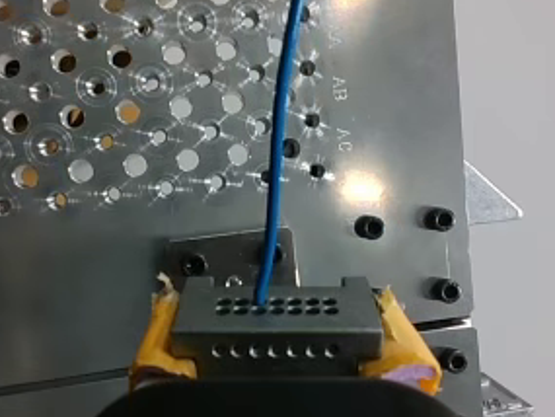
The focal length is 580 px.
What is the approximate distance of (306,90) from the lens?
0.232 metres

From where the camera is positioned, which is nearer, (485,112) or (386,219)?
(386,219)

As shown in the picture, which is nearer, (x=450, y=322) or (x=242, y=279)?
(x=242, y=279)

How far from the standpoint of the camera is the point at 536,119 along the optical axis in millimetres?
271

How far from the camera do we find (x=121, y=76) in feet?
0.724

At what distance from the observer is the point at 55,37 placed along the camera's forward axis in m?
0.216

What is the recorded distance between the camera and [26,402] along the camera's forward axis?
0.222 metres

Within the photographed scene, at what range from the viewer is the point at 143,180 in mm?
224

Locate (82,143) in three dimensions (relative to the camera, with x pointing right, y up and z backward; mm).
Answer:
(-73, 24, -220)

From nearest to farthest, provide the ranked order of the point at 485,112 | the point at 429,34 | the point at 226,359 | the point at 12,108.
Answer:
the point at 226,359, the point at 12,108, the point at 429,34, the point at 485,112

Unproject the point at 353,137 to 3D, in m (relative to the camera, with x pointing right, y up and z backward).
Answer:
(0.030, 0.028, -0.237)

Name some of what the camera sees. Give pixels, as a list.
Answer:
- grey connector (271, 312)
- blue cable (277, 129)

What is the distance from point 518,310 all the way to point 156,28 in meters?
0.213

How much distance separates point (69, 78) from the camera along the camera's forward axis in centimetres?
21.8

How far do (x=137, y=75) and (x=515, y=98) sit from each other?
16.6cm

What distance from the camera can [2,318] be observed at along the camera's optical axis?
0.219 m

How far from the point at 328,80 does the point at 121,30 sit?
0.080m

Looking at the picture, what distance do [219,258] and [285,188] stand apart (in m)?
0.038
